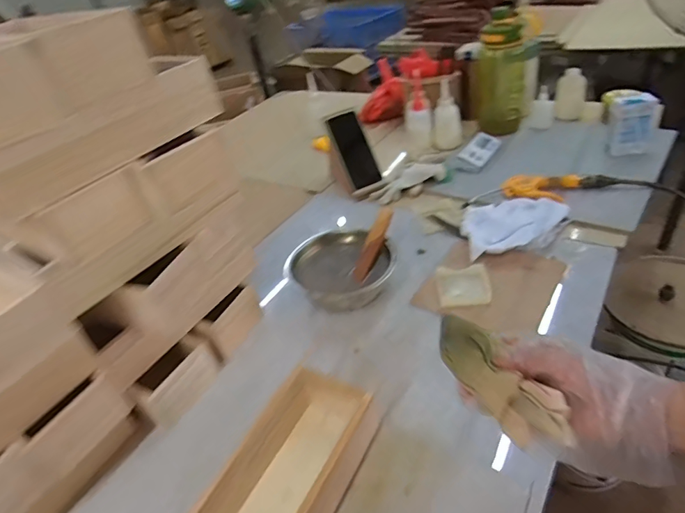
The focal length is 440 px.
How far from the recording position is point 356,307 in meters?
0.670

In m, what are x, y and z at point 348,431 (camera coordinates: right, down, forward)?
(0.006, 0.183, 0.463)

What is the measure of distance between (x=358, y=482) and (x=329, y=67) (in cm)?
269.0

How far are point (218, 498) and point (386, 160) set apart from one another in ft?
3.111

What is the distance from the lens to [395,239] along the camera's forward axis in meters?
0.813

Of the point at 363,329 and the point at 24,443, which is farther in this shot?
the point at 363,329

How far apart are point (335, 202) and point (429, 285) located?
33.3 cm

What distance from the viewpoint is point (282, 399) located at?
48.6 centimetres

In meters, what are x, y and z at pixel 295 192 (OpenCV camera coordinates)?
(-0.107, -0.147, 1.009)

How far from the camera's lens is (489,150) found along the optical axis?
1.004 meters

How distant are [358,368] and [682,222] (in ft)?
5.688

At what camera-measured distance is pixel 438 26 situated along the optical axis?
2.095 metres

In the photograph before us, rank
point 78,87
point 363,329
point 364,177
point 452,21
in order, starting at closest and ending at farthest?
point 78,87
point 363,329
point 364,177
point 452,21

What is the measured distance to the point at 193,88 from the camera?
50.2 centimetres

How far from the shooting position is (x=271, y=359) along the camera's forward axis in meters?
0.605

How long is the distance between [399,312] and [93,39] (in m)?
0.501

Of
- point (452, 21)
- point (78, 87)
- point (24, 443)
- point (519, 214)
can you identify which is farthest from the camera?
point (452, 21)

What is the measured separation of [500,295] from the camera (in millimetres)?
648

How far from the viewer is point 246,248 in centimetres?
69.9

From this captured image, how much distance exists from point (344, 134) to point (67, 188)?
649 millimetres

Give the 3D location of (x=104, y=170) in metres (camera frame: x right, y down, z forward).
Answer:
(-0.238, -0.086, 0.441)

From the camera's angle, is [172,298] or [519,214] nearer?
[172,298]

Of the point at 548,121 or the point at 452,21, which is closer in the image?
the point at 548,121
